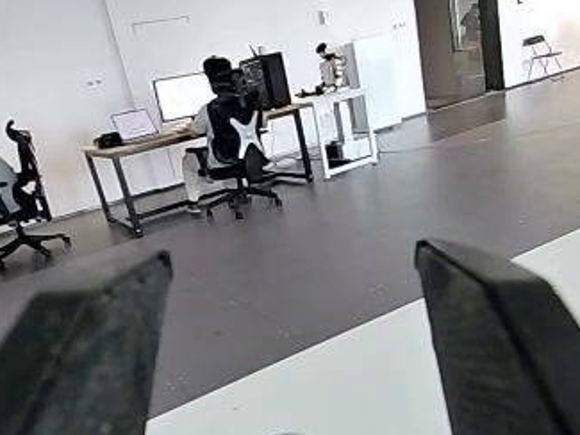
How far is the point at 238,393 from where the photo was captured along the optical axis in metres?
0.47

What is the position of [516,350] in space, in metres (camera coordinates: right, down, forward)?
(0.026, 0.016, 0.064)

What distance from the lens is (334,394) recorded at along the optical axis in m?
0.44

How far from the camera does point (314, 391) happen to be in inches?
17.86

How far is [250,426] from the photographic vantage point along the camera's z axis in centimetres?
42.3

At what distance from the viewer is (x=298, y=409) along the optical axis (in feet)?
1.42

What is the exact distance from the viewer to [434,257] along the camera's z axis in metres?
0.09

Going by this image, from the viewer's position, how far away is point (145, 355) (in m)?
0.08

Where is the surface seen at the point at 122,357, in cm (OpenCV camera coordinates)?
(-2.3, 2.0, 7.4)

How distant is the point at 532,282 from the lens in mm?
73

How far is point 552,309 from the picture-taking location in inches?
2.69
